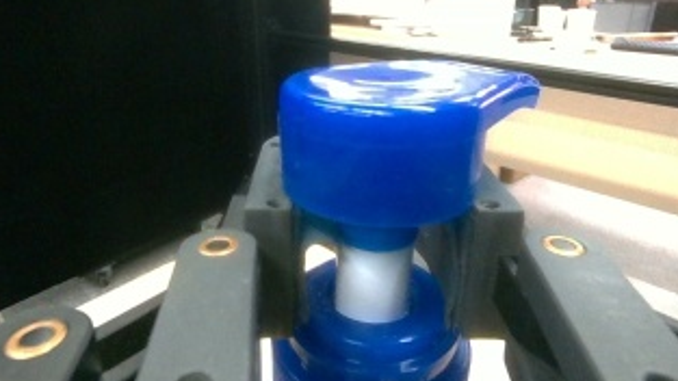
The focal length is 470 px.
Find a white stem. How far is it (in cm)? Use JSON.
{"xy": [375, 280], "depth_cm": 7.9}
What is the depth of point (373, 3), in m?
2.014
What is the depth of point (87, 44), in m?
1.199
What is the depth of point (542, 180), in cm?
229.0
